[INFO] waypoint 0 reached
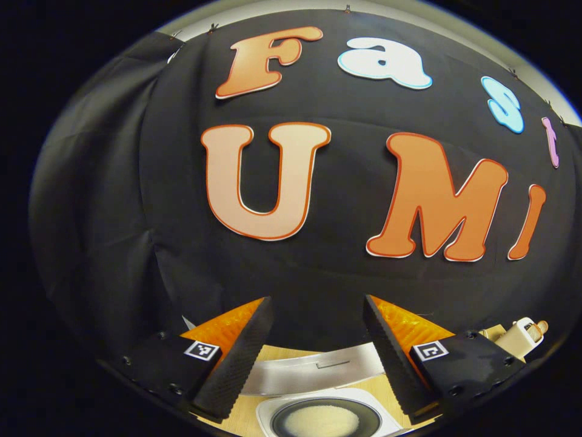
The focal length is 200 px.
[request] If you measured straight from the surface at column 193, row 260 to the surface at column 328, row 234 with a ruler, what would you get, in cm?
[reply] 47.0
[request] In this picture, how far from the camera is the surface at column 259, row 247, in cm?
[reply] 45.6
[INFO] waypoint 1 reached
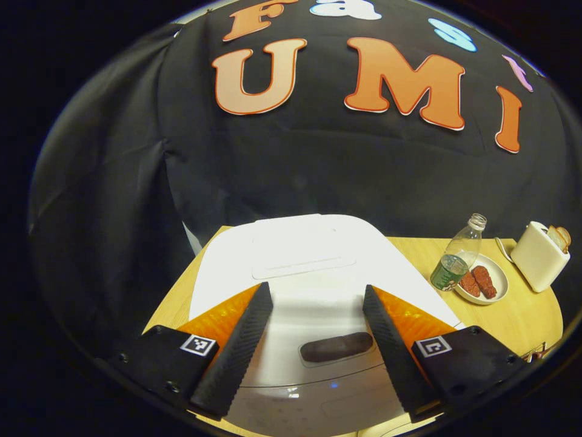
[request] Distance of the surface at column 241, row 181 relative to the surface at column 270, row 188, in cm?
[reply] 10.8
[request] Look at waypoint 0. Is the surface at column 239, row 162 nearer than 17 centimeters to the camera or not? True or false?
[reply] false
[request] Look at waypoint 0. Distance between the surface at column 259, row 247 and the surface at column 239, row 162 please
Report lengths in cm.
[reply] 22.6
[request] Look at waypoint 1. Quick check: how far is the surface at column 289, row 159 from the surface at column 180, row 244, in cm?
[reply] 66.1
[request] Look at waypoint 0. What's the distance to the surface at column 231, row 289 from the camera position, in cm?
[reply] 55.2
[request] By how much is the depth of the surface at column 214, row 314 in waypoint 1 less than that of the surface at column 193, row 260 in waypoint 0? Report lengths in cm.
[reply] 48.0
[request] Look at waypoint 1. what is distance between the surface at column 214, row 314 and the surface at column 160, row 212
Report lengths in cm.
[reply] 73.9
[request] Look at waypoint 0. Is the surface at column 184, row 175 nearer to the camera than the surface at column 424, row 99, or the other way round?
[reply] surface at column 424, row 99
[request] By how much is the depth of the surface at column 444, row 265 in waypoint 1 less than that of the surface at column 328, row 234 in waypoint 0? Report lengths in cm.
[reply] 16.4
